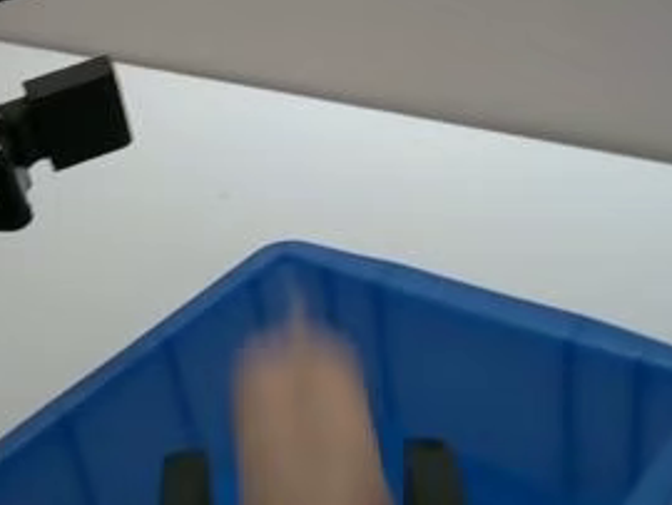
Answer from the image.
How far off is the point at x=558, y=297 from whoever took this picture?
Approximately 44.5 cm.
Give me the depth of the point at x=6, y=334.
About 47.7 cm from the camera.
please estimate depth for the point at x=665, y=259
Maybe 45.8 cm.
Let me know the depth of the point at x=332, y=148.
The point at x=332, y=148 sits about 59.2 cm away.
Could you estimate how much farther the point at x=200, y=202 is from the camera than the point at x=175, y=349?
Something like 22.1 cm.
